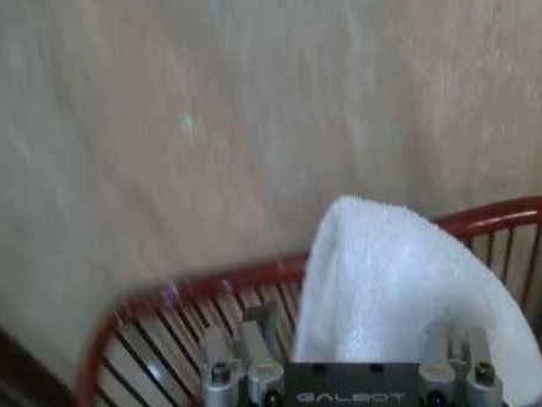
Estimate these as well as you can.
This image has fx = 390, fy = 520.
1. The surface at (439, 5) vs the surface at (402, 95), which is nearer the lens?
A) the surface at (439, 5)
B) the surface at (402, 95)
A
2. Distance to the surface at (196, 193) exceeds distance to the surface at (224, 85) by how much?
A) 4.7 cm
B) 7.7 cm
A
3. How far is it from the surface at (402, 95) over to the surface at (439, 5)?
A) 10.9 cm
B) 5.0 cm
B
